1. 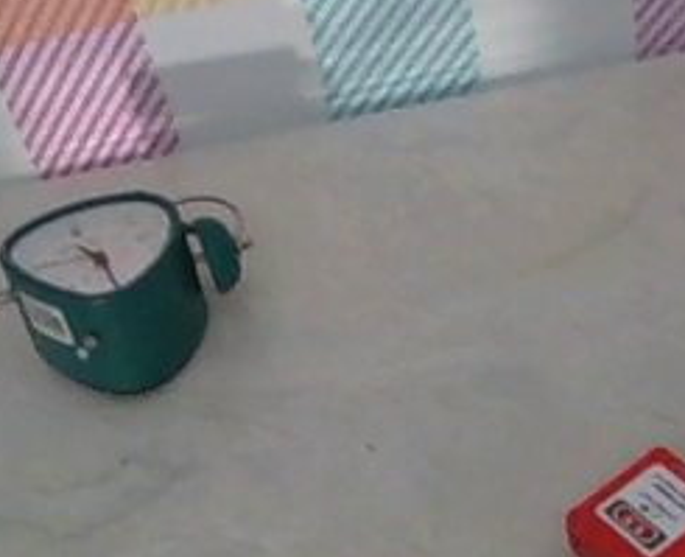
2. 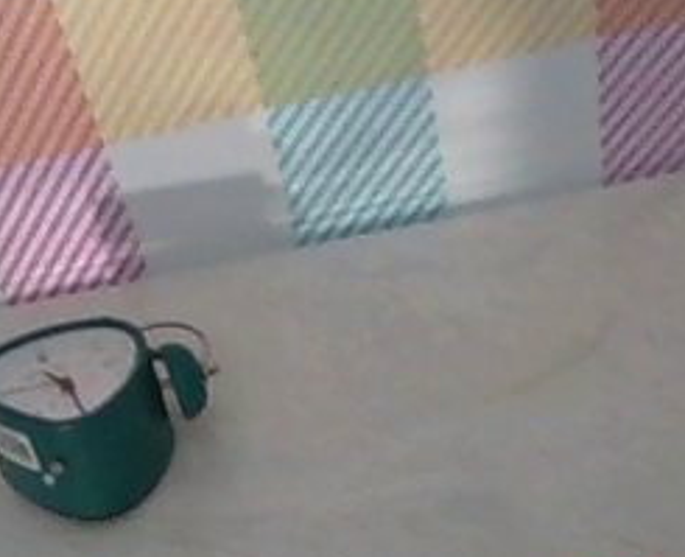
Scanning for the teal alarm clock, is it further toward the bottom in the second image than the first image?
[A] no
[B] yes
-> [B] yes
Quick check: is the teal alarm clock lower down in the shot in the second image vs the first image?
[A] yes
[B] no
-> [A] yes
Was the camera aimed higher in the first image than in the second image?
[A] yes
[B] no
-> [B] no
